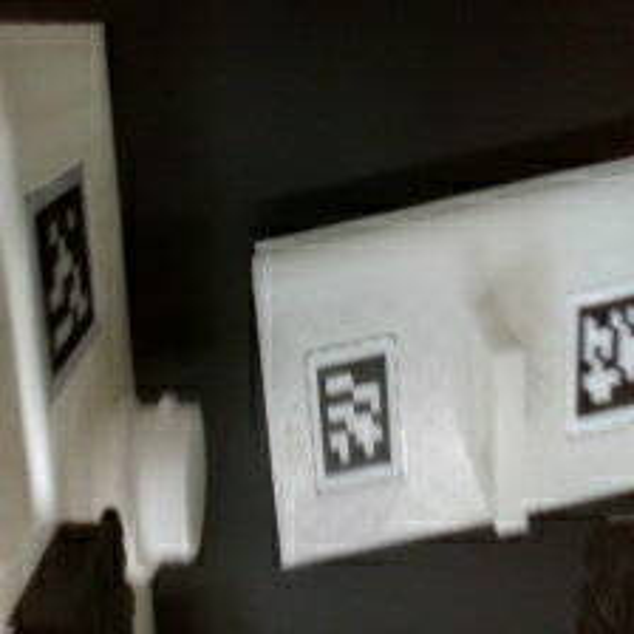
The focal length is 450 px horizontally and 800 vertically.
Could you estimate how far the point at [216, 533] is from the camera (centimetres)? 15.2 centimetres
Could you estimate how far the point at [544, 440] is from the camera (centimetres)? 14.4 centimetres
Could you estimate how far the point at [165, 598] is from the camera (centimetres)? 15.6 centimetres
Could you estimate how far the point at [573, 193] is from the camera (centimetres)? 13.0 centimetres
